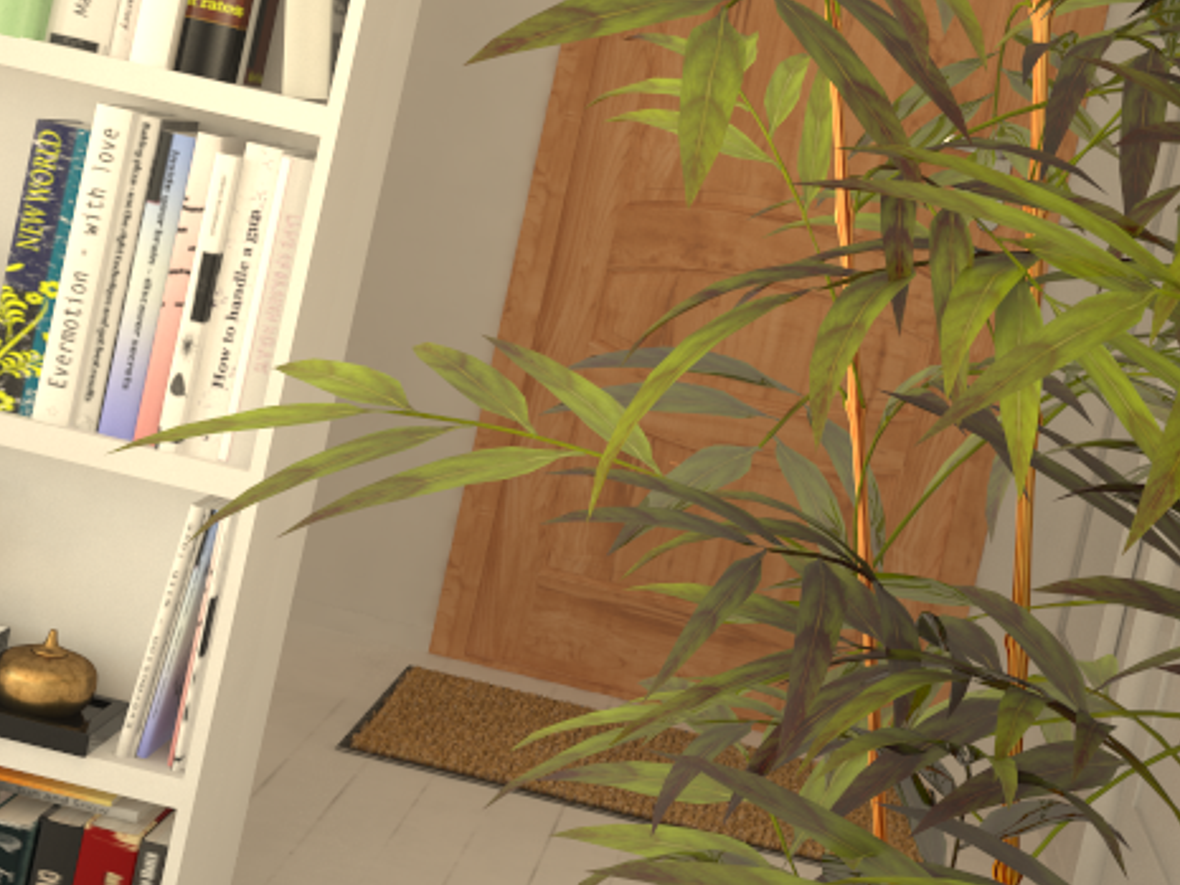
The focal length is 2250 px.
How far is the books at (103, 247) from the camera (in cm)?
227.0
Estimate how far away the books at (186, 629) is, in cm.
224.0
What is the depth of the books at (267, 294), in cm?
226.0
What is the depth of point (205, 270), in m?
2.25
